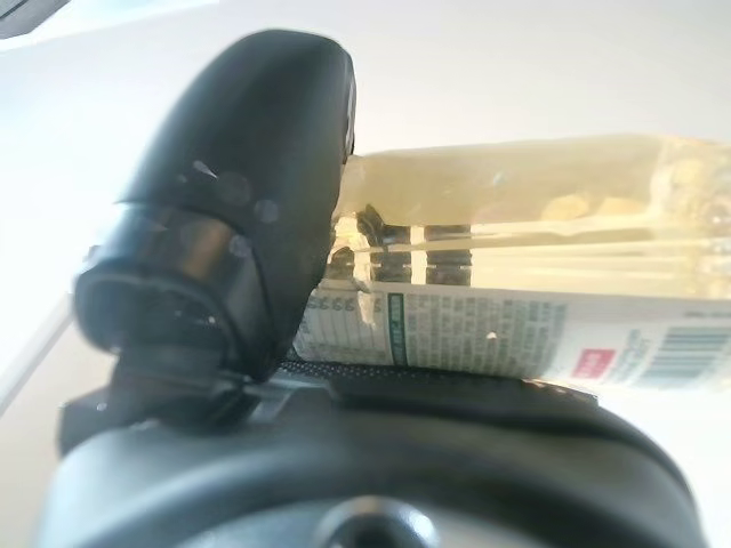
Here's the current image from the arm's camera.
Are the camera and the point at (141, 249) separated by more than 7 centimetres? no
